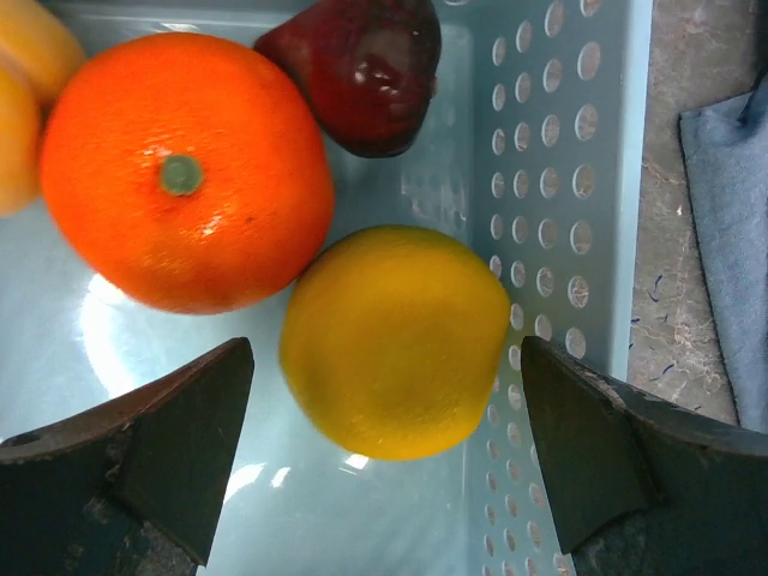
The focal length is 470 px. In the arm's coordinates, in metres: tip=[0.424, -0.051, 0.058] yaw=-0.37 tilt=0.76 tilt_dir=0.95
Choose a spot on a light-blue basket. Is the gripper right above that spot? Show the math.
Light-blue basket: at (521, 167)
Spot straight below the gripper: (383, 347)
Error right in the picture: about 0.046 m
Error up in the picture: about 0.058 m
Picture right, in the arm's axes = (cos(yaw), sin(yaw)) = (cos(-0.37), sin(-0.37)) = (0.932, -0.362)
Picture up, in the arm's axes = (-sin(yaw), cos(yaw)) = (0.362, 0.932)
Move = error right * picture right + error up * picture up = 0.046 * (0.932, -0.362) + 0.058 * (0.362, 0.932) = (0.064, 0.037) m
Goal = tip + move = (0.424, -0.051) + (0.064, 0.037) = (0.488, -0.014) m
Length of the move = sqrt(0.064^2 + 0.037^2) = 0.074 m
Lined up (within 0.02 m)? 0.074 >= 0.02, so no
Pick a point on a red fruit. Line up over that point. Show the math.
Red fruit: at (361, 59)
Spot straight below the gripper: (383, 347)
Error right in the picture: about -0.009 m
Error up in the picture: about 0.082 m
Picture right, in the arm's axes = (cos(yaw), sin(yaw)) = (cos(-0.37), sin(-0.37)) = (0.932, -0.362)
Picture up, in the arm's axes = (-sin(yaw), cos(yaw)) = (0.362, 0.932)
Move = error right * picture right + error up * picture up = -0.009 * (0.932, -0.362) + 0.082 * (0.362, 0.932) = (0.021, 0.080) m
Goal = tip + move = (0.424, -0.051) + (0.021, 0.080) = (0.445, 0.029) m
Length of the move = sqrt(0.021^2 + 0.080^2) = 0.083 m
Lined up already (within 0.02 m)? 0.083 >= 0.02, so no
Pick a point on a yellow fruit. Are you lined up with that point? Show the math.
Yellow fruit: at (399, 315)
Spot straight below the gripper: (383, 347)
Error right in the picture: about -0.002 m
Error up in the picture: about 0.015 m
Picture right, in the arm's axes = (cos(yaw), sin(yaw)) = (cos(-0.37), sin(-0.37)) = (0.932, -0.362)
Picture up, in the arm's axes = (-sin(yaw), cos(yaw)) = (0.362, 0.932)
Move = error right * picture right + error up * picture up = -0.002 * (0.932, -0.362) + 0.015 * (0.362, 0.932) = (0.004, 0.015) m
Goal = tip + move = (0.424, -0.051) + (0.004, 0.015) = (0.428, -0.036) m
Length of the move = sqrt(0.004^2 + 0.015^2) = 0.016 m
Lined up (within 0.02 m)? 0.016 < 0.02, so yes
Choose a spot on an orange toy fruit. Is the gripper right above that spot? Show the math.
Orange toy fruit: at (185, 173)
Spot straight below the gripper: (383, 347)
Error right in the picture: about -0.052 m
Error up in the picture: about 0.052 m
Picture right, in the arm's axes = (cos(yaw), sin(yaw)) = (cos(-0.37), sin(-0.37)) = (0.932, -0.362)
Picture up, in the arm's axes = (-sin(yaw), cos(yaw)) = (0.362, 0.932)
Move = error right * picture right + error up * picture up = -0.052 * (0.932, -0.362) + 0.052 * (0.362, 0.932) = (-0.030, 0.067) m
Goal = tip + move = (0.424, -0.051) + (-0.030, 0.067) = (0.394, 0.016) m
Length of the move = sqrt((-0.030)^2 + 0.067^2) = 0.073 m
Lined up (within 0.02 m)? 0.073 >= 0.02, so no
